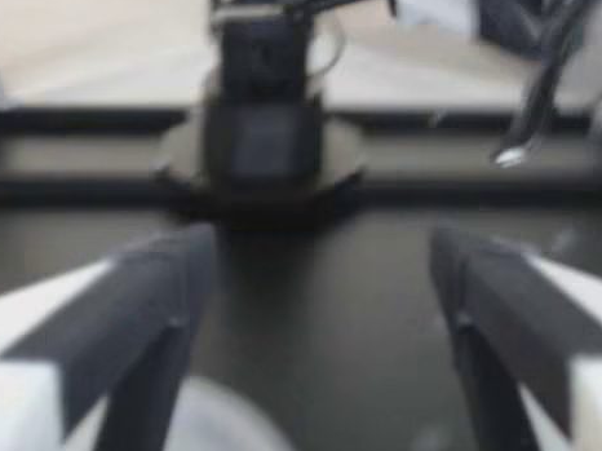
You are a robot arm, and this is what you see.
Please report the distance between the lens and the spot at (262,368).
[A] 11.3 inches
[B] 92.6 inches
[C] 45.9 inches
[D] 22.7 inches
[D] 22.7 inches
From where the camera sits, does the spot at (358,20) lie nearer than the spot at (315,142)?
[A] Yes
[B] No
[B] No
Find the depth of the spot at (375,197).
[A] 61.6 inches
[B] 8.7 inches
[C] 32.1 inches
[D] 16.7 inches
[C] 32.1 inches
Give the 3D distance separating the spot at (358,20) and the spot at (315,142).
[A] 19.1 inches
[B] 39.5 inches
[A] 19.1 inches
